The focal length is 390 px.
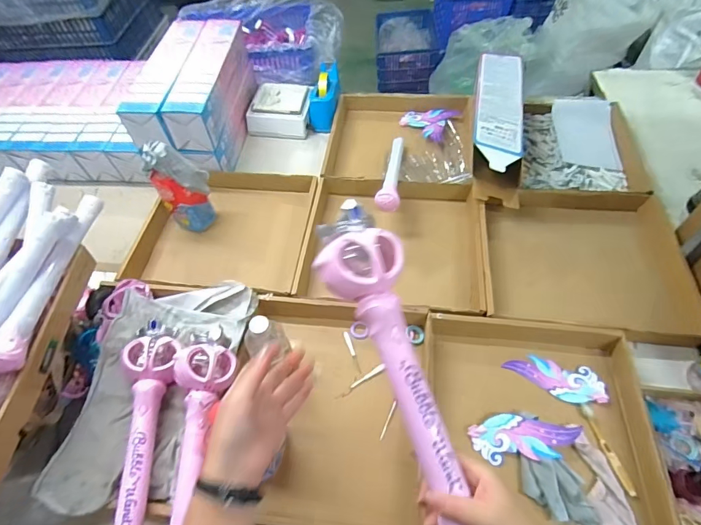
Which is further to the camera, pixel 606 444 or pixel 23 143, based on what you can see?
pixel 23 143

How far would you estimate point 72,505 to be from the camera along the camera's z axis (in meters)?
0.584

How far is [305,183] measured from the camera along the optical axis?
95.1 cm

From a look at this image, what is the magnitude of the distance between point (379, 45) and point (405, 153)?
1657mm

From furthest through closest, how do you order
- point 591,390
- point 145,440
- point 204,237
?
point 204,237, point 591,390, point 145,440

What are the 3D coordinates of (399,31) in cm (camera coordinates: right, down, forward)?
(29.0, -137.5, 234.2)

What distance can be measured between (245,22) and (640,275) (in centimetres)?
145.5

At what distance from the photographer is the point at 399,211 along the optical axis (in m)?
0.951

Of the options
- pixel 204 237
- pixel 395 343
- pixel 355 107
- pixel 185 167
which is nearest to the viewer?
pixel 395 343

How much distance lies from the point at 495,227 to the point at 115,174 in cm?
98.8

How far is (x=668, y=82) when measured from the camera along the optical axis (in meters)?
1.122

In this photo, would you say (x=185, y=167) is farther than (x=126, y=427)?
Yes

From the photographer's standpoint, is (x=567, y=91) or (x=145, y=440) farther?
(x=567, y=91)

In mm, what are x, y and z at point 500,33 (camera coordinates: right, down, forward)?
(687, -1049, 1800)

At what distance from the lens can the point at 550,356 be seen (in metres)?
0.740

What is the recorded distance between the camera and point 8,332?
0.534m

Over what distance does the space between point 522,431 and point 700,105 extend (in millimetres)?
1019

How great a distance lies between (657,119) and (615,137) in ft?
0.703

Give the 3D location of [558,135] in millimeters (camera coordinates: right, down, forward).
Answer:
(548, -334, 1038)

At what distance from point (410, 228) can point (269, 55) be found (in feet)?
2.474

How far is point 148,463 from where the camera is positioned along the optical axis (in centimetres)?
59.7

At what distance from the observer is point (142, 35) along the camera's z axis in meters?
2.097

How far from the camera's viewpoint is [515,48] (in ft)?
5.563
